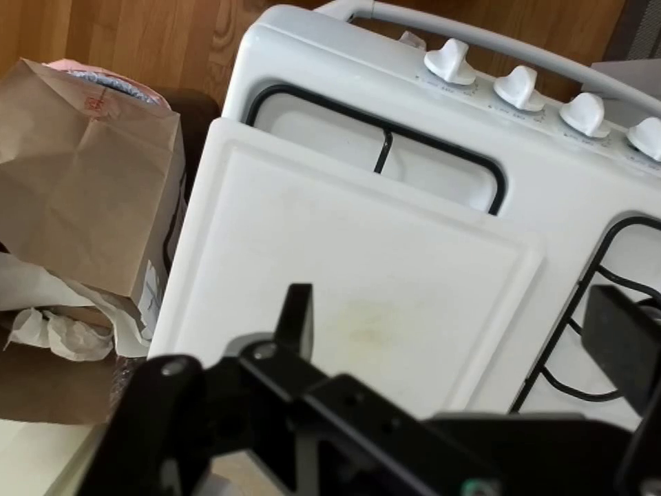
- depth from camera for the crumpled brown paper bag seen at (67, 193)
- about 490 millimetres
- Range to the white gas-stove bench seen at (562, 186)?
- about 334 millimetres
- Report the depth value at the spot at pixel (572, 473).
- about 81 millimetres
